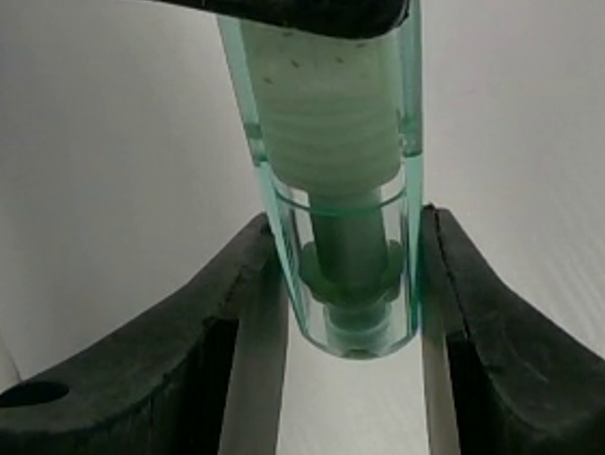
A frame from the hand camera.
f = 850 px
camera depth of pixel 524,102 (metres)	0.293
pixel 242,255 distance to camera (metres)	0.122
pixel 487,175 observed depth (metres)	0.295
